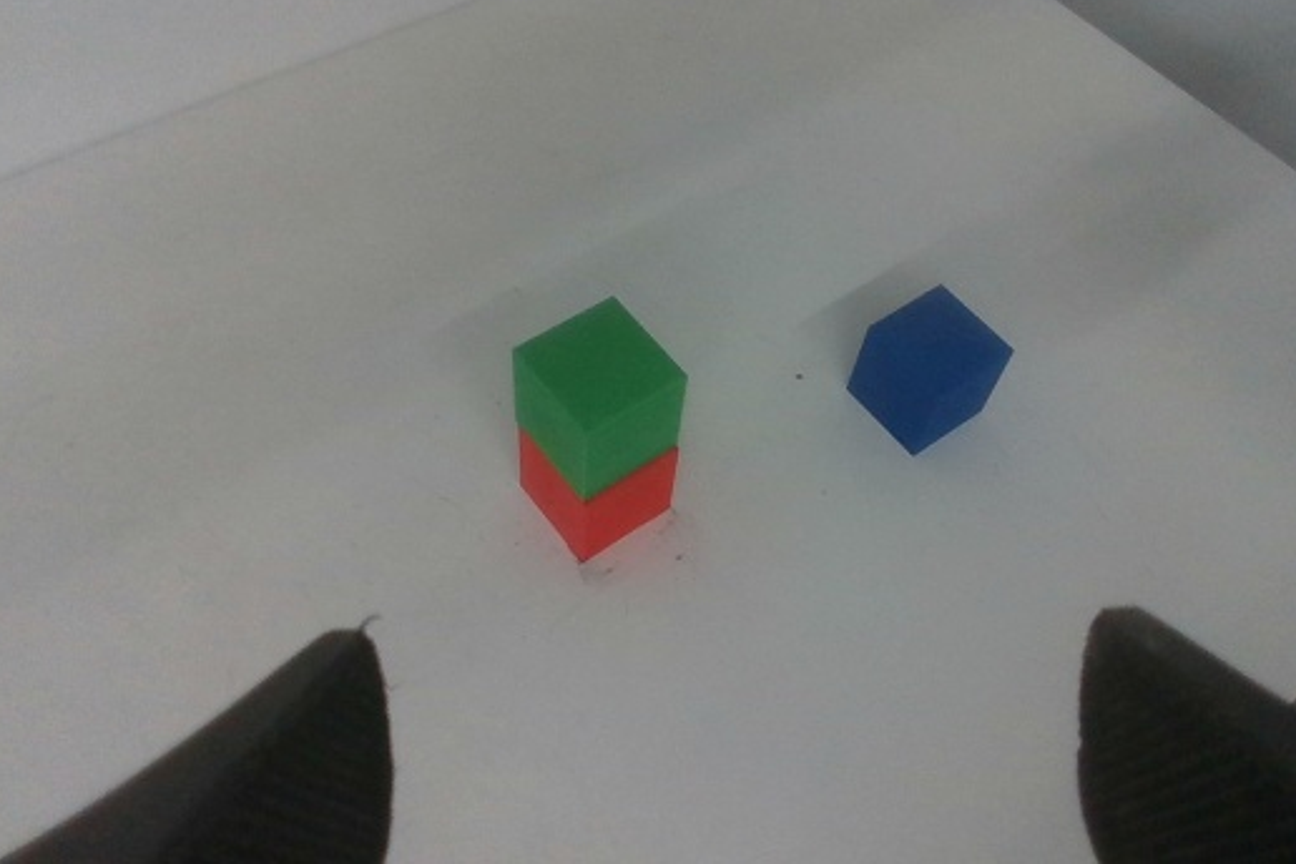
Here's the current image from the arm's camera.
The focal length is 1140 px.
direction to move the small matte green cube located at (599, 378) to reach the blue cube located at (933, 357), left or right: right
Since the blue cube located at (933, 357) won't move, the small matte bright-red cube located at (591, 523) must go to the right in the image to meet it.
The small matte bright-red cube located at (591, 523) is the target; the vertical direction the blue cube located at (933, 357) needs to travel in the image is down.
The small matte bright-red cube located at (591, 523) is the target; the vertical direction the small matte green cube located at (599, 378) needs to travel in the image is down.
